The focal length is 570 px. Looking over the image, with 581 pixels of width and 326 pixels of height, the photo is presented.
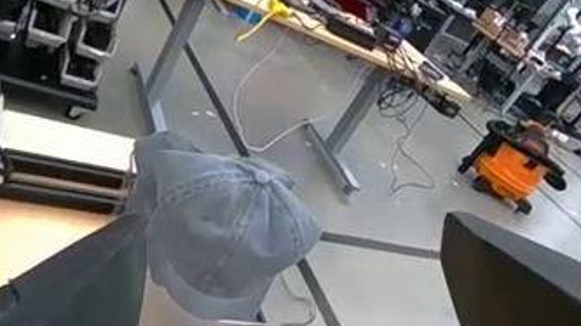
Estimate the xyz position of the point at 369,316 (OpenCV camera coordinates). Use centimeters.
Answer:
(31.8, 63.5, 239.9)

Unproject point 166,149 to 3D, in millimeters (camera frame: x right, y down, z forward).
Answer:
(-138, -16, 614)

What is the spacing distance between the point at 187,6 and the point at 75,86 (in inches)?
26.07

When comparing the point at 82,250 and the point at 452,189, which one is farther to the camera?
the point at 452,189

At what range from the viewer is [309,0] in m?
2.82

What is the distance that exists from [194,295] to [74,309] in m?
0.47

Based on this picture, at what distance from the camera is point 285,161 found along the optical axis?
313.3cm

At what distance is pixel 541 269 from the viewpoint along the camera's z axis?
82 mm

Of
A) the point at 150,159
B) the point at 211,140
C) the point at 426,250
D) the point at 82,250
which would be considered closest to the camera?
the point at 82,250

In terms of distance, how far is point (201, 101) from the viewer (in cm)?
310.9

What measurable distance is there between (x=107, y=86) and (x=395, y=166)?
207.2 cm

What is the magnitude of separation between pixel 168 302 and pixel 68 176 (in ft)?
0.88

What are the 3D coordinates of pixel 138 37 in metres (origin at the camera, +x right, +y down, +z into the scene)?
(-0.928, -0.766, 3.326)

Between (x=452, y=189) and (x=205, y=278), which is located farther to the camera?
(x=452, y=189)

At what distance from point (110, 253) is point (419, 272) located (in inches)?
117.37

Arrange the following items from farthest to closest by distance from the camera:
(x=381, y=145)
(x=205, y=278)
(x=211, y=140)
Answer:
(x=381, y=145) > (x=211, y=140) > (x=205, y=278)

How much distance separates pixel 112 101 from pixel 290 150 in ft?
3.65

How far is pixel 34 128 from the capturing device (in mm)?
737

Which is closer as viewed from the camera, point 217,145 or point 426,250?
point 217,145

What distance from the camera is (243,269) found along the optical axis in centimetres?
55.2

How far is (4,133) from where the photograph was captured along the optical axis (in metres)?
0.69

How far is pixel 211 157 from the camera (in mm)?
596

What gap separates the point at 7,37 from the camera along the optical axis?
207.3 centimetres
